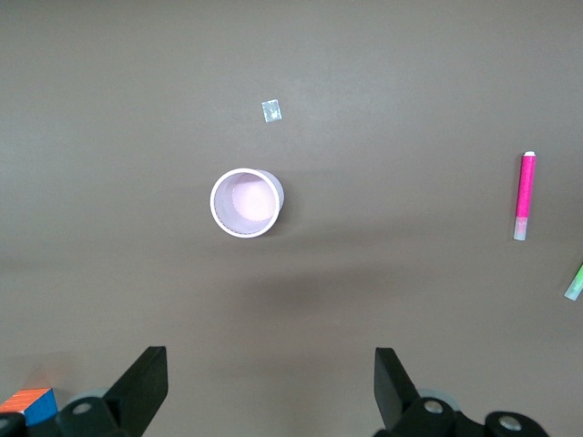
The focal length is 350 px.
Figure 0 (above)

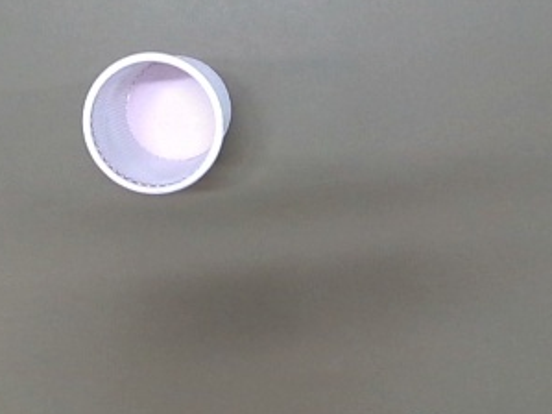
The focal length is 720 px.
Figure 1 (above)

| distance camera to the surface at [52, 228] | 564 millimetres |
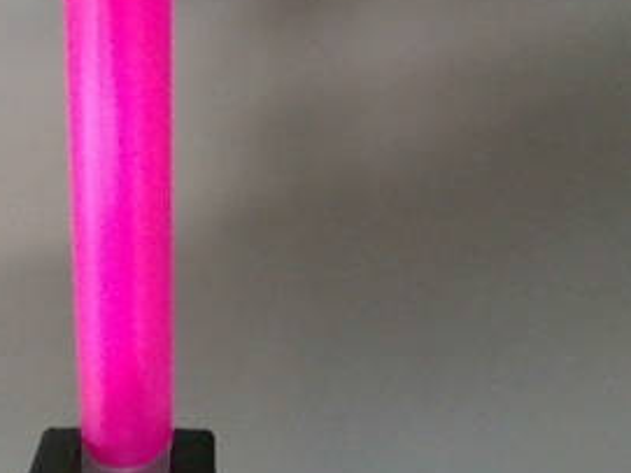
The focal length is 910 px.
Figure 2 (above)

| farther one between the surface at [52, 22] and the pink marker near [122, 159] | The surface at [52, 22] |
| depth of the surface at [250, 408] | 262 millimetres |
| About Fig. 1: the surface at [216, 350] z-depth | 587 millimetres |
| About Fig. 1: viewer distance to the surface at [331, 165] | 550 millimetres |
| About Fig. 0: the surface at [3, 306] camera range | 602 millimetres |
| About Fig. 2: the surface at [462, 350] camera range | 254 millimetres |
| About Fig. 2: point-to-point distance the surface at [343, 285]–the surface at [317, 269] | 8 millimetres |
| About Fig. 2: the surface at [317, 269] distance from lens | 242 millimetres |
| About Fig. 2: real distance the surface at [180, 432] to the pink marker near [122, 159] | 57 millimetres |
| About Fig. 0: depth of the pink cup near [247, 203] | 543 millimetres |
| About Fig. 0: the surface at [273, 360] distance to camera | 596 millimetres |
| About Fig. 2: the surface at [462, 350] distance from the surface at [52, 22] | 138 millimetres |
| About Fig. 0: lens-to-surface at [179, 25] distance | 506 millimetres |
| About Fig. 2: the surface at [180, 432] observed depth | 160 millimetres |
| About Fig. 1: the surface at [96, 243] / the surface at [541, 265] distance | 349 millimetres |
